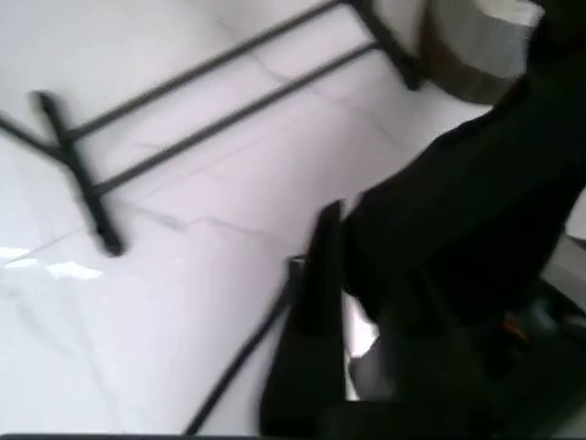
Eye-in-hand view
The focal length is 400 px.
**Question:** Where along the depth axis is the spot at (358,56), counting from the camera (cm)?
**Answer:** Maybe 87.2 cm.

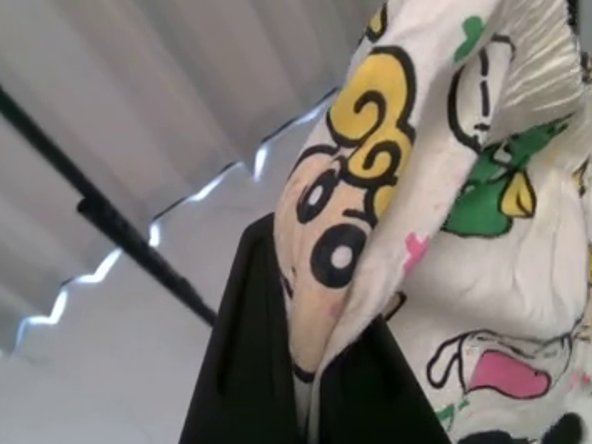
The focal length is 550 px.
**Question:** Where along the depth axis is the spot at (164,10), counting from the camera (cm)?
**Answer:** Maybe 130.5 cm.

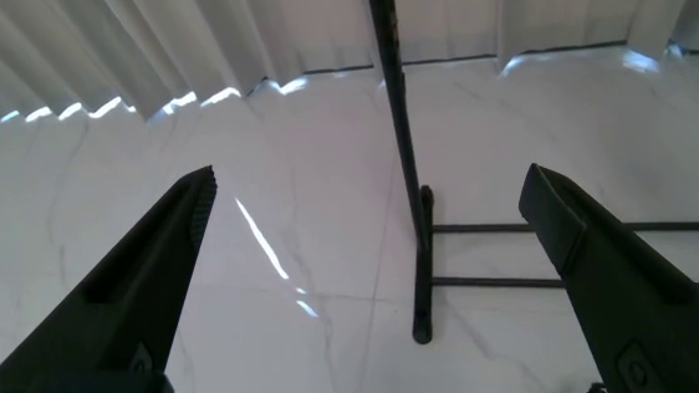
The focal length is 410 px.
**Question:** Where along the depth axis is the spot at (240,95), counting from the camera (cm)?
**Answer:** Maybe 152.1 cm.

